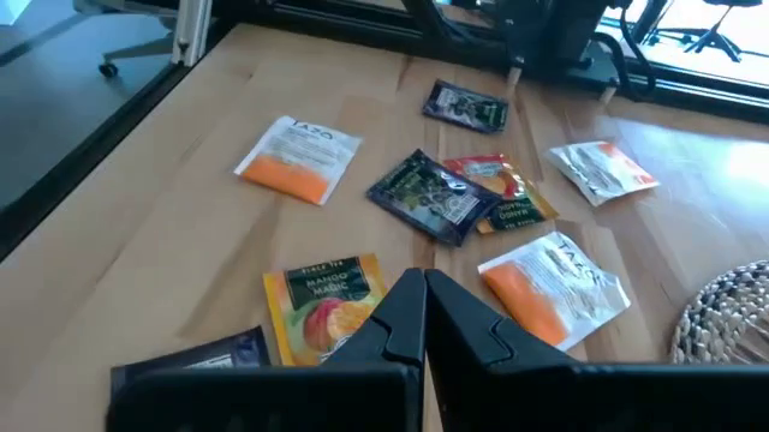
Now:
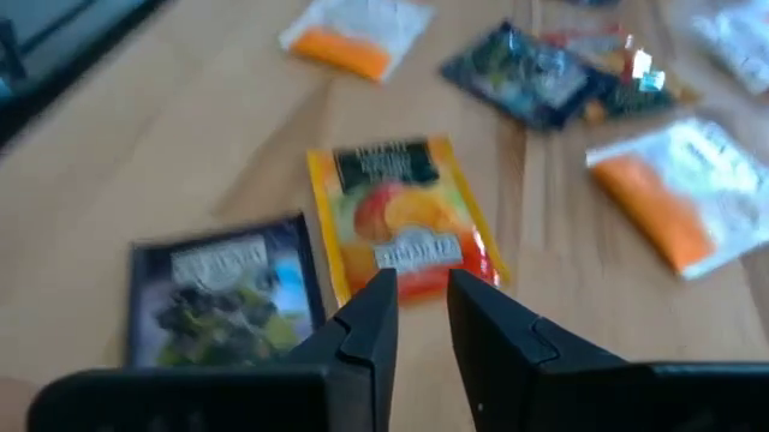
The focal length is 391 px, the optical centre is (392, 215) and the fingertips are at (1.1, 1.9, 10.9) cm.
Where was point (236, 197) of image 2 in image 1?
[200, 318]
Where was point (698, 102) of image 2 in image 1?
[558, 216]
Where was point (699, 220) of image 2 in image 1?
[555, 313]
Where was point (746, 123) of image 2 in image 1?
[590, 231]
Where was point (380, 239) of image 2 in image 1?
[323, 347]
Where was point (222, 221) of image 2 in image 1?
[190, 341]
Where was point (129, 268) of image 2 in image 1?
[109, 389]
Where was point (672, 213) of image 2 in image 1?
[537, 308]
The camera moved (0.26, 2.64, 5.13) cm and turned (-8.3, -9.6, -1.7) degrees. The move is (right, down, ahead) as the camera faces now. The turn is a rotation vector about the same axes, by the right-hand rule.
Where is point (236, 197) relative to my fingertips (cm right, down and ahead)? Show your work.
Same point in image 1: (200, 318)
Lens distortion: small
Corrected for the turn = (200, 318) rotated by (8.3, 9.6, 1.7) degrees = (278, 250)
Shift in y = 250 - 197 = 53 px
Pixels from centre = 250 - 215 = 35 px
Depth = (focal length · move down - pixels from centre · move ahead) / shift = (391 · 2.64 - 35 · 5.13) / 53 = (1032.24 - 179.55) / 53 = 852.69 / 53 = 16.1 cm
Right of the camera = (x - centre x) · depth / focal length = (236 - 392) · 16.1 / 391 = -6.4 cm
Down from the camera = (y - centre y) · depth / focal length = (197 - 215) · 16.1 / 391 = -0.7 cm
Offset = (right, down, depth) - fingertips = (-6.4, -0.7, 16.1) - (1.1, 1.9, 10.9) = (-7.5, -2.6, 5.2) cm
Between the fingers? no
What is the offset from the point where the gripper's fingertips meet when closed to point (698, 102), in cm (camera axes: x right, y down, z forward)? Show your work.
Same point in image 1: (558, 216)
Lens distortion: small
Corrected for the turn = (558, 216) rotated by (8.3, 9.6, 1.7) degrees = (645, 163)
Shift in y = 163 - 102 = 61 px
Pixels from centre = 163 - 215 = -52 px
Depth = (focal length · move down - pixels from centre · move ahead) / shift = (391 · 2.64 - (-52) · 5.13) / 61 = (1032.24 - (-266.76)) / 61 = 1299 / 61 = 21.3 cm
Right of the camera ≈ 16.9 cm
Down from the camera ≈ -6.3 cm
Offset = (right, down, depth) - fingertips = (16.9, -6.3, 21.3) - (1.1, 1.9, 10.9) = (15.8, -8.2, 10.4) cm
Between the fingers? no
